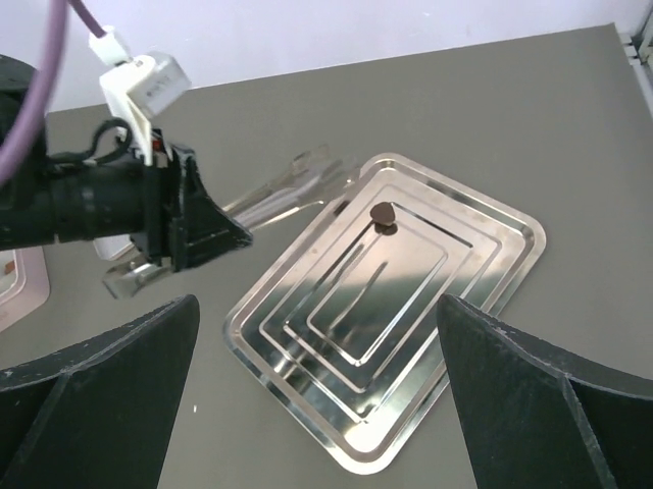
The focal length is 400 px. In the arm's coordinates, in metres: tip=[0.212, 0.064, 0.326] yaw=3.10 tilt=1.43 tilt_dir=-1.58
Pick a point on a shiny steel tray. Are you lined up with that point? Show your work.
Shiny steel tray: pixel (334, 330)
Going straight down, the gripper lands at: (397, 422)
Gap right in the picture: about -0.064 m
Gap up in the picture: about 0.104 m
Picture right, in the arm's axes = (cos(yaw), sin(yaw)) = (cos(3.10), sin(3.10)) = (-0.999, 0.042)
Picture up, in the arm's axes = (-sin(yaw), cos(yaw)) = (-0.042, -0.999)
Move = gap right * picture right + gap up * picture up = -0.064 * (-0.999, 0.042) + 0.104 * (-0.042, -0.999) = (0.060, -0.107) m
Goal = tip + move = (0.212, 0.064) + (0.060, -0.107) = (0.272, -0.043) m
Distance to move = sqrt(0.060^2 + (-0.107)^2) = 0.123 m
Lined up (within 0.02 m)? 0.123 >= 0.02, so no
